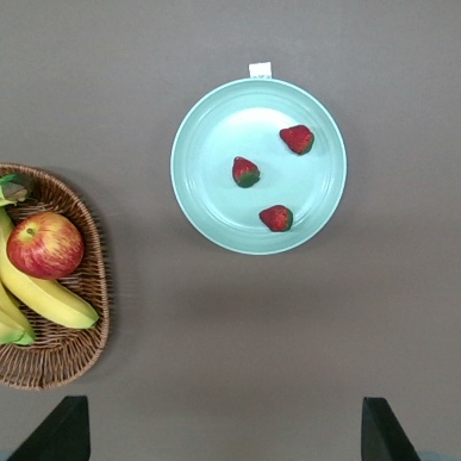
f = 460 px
does the plate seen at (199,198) fall within 30 centimeters of gripper tips
Reply YES or NO. Answer: NO
Please say if the strawberries is on the left or right of the tool. Answer: right
vertical offset, wrist-cam image, gripper line to the strawberries
[centimeters] Number only. Positive means up. Answer: 13.2
So how far away from us is the strawberries in this picture, in centimeters? Number only. Answer: 50.8
